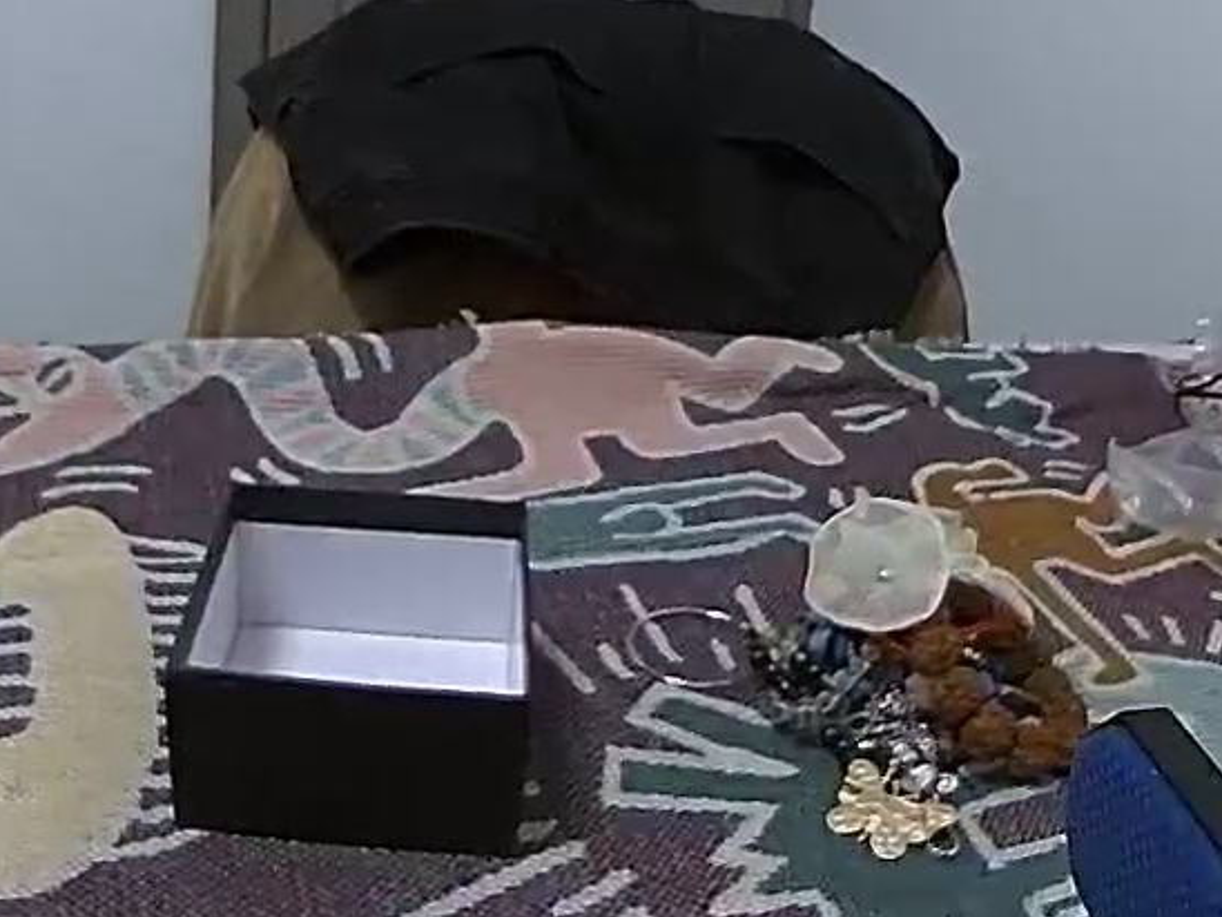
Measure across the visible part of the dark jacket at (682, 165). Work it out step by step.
True size ≈ 48.4 cm
Endpoints: (253, 120), (947, 193)
Size in pixels = √((947 - 253)² + (193 - 120)²) = 698 px
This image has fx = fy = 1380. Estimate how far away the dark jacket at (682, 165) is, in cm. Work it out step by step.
Depth = focal length · true size / size in pixels = 1380 · 48.4 / 698 = 95.7 cm
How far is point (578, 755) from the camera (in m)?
0.436
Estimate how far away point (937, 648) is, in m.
0.441
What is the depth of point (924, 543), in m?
0.470
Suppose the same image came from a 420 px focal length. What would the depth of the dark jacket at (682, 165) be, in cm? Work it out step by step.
Depth = focal length · true size / size in pixels = 420 · 48.4 / 698 = 29.1 cm
